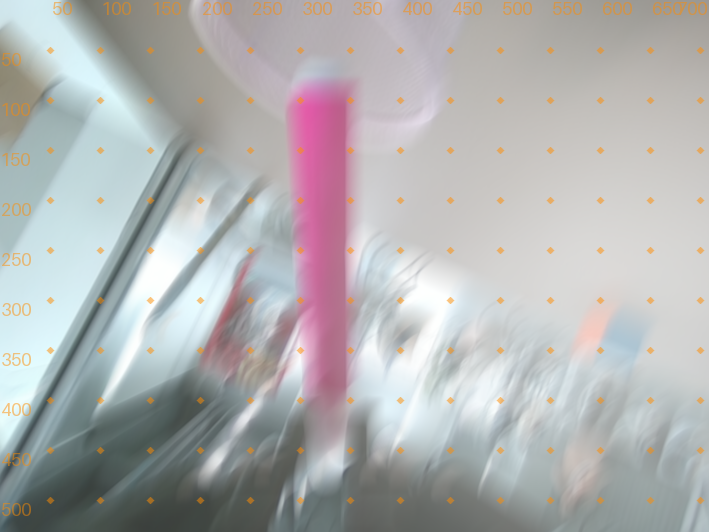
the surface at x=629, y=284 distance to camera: 47.6 cm
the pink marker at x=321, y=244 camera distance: 10.3 cm
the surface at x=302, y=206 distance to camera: 10.2 cm
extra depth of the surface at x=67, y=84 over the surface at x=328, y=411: 57.5 cm
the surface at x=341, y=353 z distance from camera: 12.0 cm
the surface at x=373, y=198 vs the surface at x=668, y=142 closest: the surface at x=668, y=142
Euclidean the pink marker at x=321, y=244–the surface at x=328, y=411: 5.5 cm
